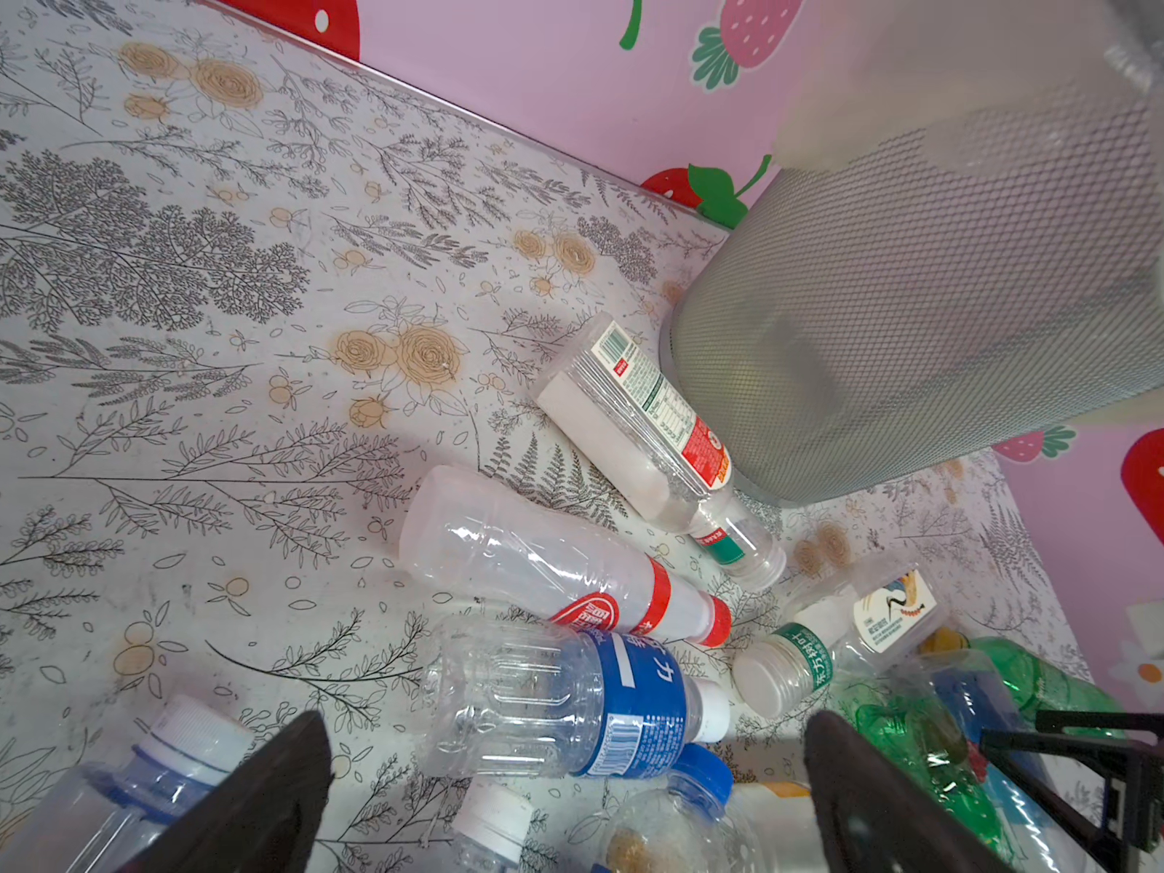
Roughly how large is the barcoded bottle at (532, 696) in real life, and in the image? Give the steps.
Real size ≈ 16.5 cm
Edge pixels: (420, 696), (727, 698)
Apparent size = √((727 - 420)² + (698 - 696)²) = 307 px
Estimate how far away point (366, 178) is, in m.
0.351
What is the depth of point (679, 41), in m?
0.424
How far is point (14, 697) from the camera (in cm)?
18.5
